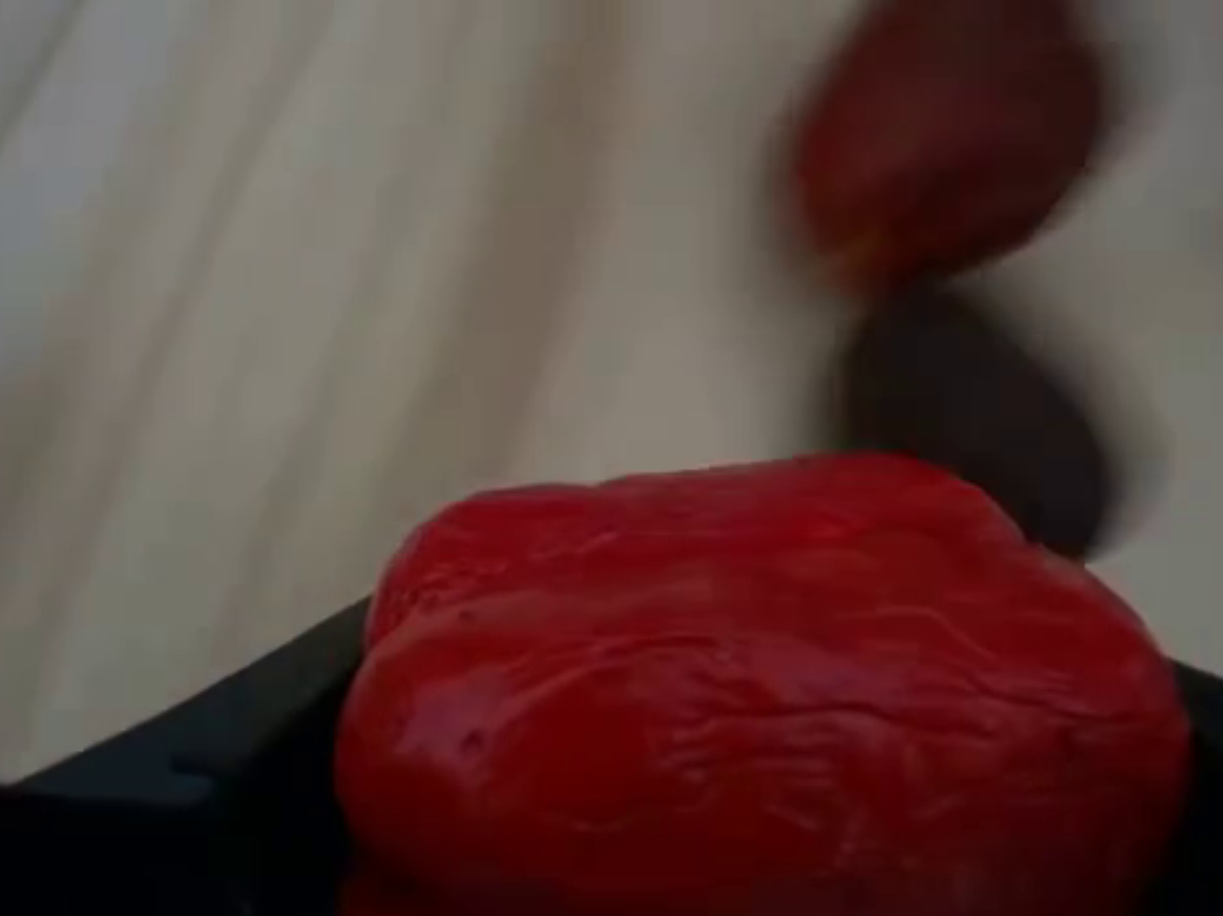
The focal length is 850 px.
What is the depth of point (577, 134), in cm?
24.7
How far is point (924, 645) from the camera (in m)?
0.06
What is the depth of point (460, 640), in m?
0.06
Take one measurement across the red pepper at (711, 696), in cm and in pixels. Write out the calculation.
Physical size ≈ 6.6 cm
Endpoints: (350, 696), (1174, 696)
Size in pixels = 1174 - 350 = 824 px
